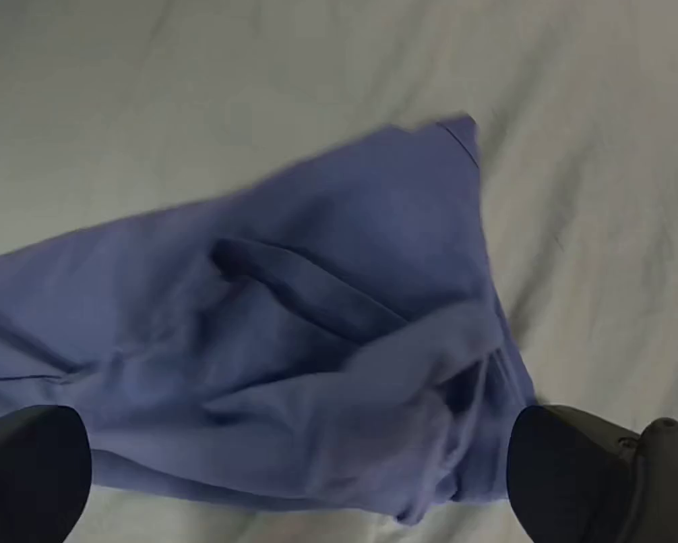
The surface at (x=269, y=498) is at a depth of 0.17m.
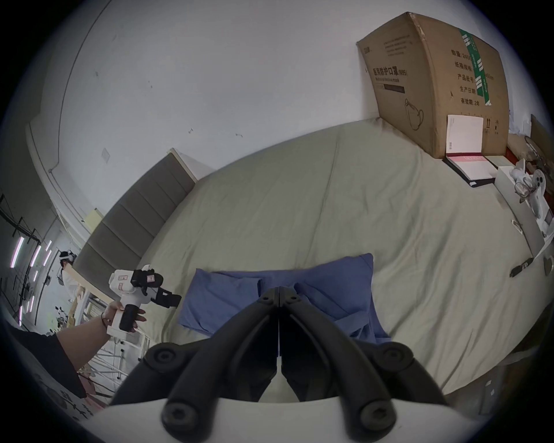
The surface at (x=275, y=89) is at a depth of 0.77m.
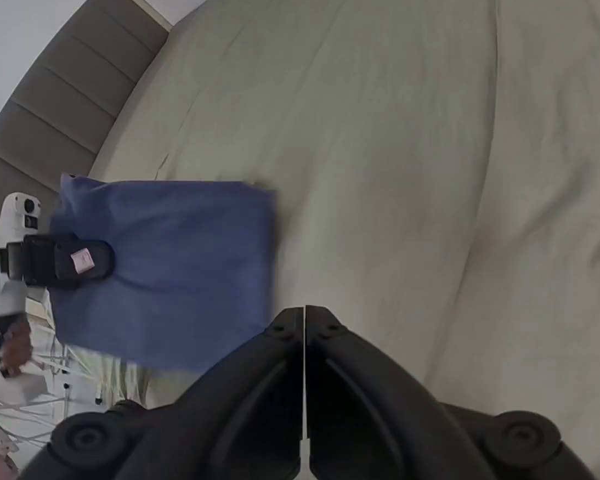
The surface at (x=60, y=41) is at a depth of 0.66m.
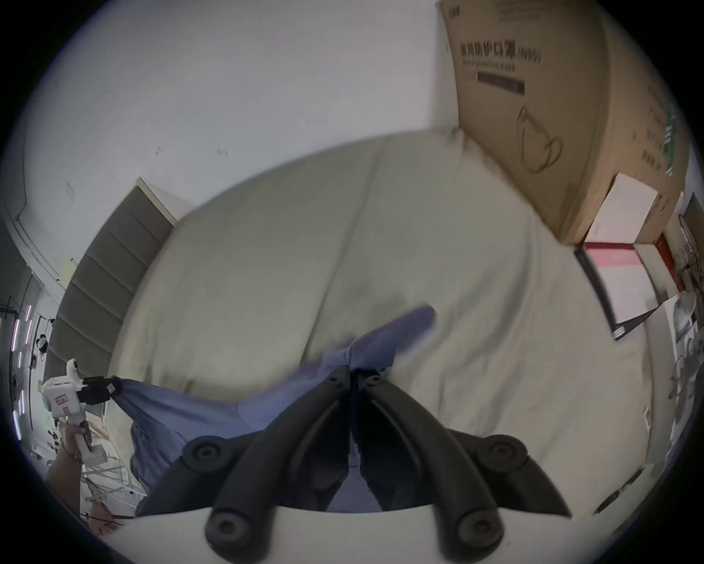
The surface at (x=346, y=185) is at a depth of 0.45m.
